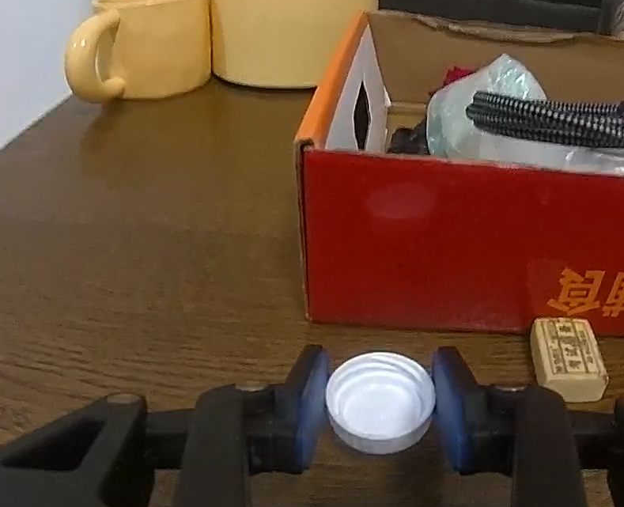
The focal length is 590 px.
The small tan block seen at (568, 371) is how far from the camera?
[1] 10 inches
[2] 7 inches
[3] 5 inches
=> [2] 7 inches
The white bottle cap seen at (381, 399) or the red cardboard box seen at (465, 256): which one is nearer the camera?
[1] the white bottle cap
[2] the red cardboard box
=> [1] the white bottle cap
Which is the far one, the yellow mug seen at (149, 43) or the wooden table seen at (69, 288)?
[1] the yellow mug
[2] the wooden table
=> [1] the yellow mug
